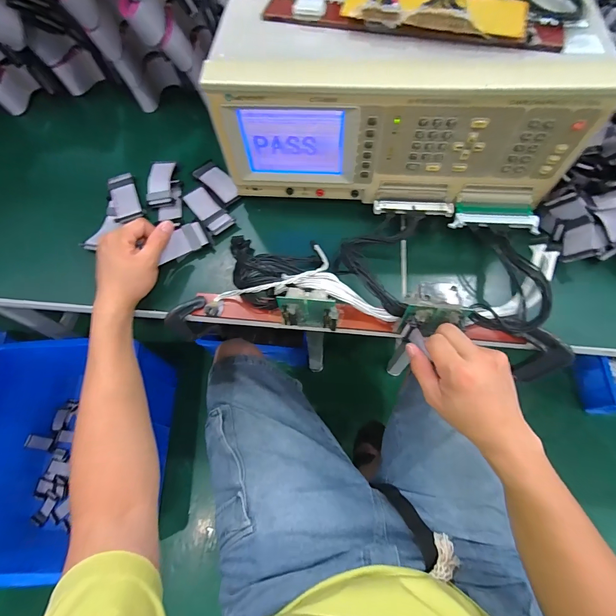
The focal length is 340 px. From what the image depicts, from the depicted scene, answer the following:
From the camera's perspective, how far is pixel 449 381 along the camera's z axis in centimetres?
31.7

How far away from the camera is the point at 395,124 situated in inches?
14.76

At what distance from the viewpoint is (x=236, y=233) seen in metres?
0.498

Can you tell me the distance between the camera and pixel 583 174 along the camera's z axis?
468mm

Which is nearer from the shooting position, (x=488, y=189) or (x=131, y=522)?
(x=131, y=522)

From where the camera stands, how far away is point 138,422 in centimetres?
39.9

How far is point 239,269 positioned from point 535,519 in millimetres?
415

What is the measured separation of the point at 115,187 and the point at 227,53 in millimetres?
279

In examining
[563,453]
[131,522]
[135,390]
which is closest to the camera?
[131,522]

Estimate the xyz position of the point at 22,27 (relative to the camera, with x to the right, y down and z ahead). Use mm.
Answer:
(-435, -427, 515)

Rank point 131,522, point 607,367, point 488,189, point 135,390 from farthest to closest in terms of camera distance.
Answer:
point 607,367 → point 488,189 → point 135,390 → point 131,522

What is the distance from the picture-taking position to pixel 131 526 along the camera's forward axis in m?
0.358

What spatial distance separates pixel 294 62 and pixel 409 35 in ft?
0.406

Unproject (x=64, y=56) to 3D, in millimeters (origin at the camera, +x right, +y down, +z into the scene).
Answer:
(-435, -448, 604)

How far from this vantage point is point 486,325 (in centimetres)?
39.2

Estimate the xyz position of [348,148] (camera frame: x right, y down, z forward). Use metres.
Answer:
(0.049, -0.193, 0.410)

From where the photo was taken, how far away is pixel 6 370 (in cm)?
95.8

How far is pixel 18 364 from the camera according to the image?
97.5cm

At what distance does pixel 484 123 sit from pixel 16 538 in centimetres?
148.7

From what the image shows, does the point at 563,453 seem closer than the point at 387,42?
No

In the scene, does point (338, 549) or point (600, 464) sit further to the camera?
point (600, 464)

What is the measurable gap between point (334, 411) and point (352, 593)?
0.757 metres

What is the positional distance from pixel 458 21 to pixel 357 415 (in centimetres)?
94.3
